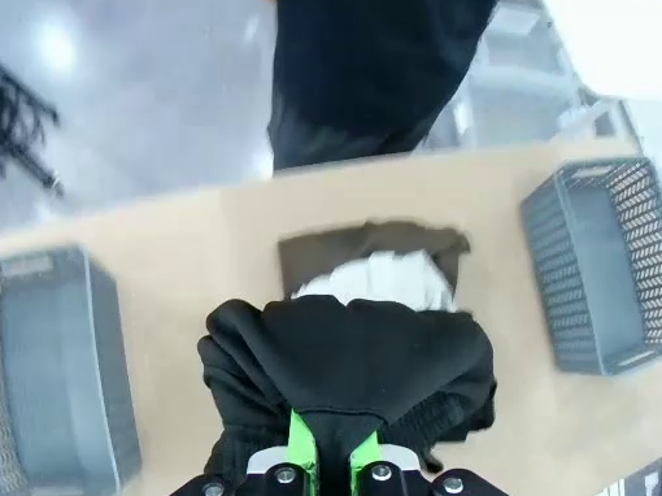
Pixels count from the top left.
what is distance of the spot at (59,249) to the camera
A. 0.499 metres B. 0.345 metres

A

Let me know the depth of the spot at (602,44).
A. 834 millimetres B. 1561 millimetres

A

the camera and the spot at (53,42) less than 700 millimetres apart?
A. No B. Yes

A

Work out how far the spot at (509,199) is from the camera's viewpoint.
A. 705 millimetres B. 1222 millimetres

A

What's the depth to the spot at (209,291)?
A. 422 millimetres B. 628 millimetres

B

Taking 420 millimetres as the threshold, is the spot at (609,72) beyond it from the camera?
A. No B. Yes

B

